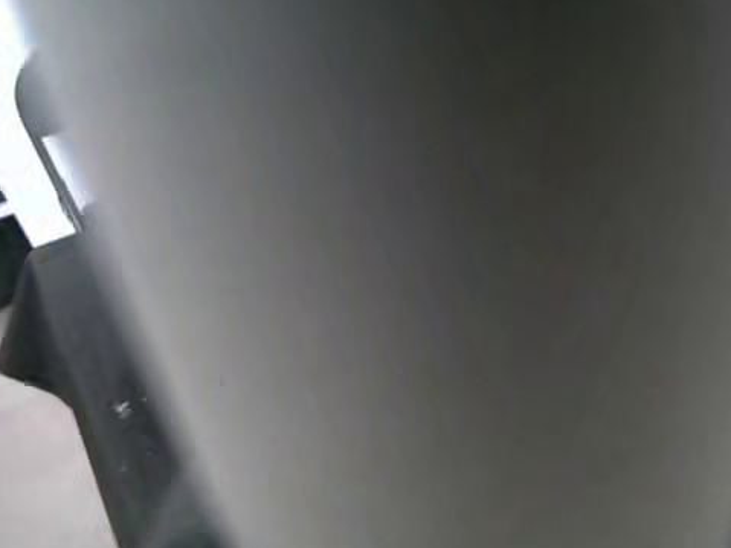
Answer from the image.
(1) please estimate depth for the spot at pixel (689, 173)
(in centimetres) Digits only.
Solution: 7.0
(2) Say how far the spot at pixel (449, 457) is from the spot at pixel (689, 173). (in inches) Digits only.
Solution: 1.9
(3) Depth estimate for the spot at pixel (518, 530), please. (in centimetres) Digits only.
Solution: 8.7
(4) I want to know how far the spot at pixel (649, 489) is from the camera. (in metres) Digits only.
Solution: 0.086
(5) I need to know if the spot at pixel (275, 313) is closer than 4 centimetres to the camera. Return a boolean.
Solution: false
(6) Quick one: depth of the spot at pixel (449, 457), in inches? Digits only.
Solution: 3.3
